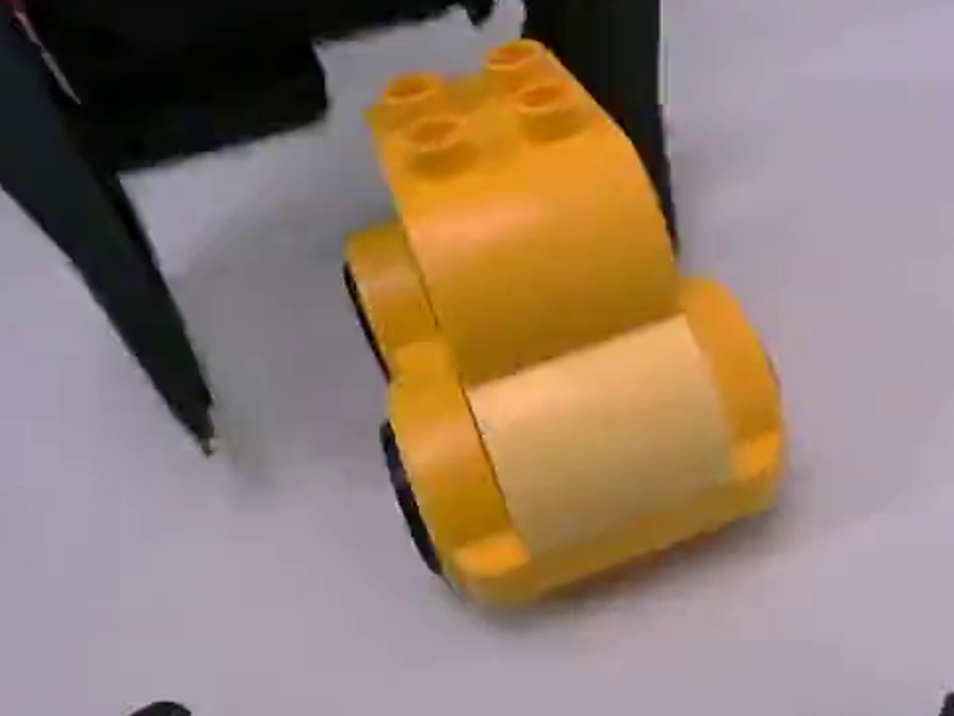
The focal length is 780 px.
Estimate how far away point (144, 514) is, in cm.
15.8
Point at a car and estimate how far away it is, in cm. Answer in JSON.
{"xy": [543, 274], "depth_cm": 10.3}
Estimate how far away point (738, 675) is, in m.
0.114
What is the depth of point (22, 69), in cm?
11.8
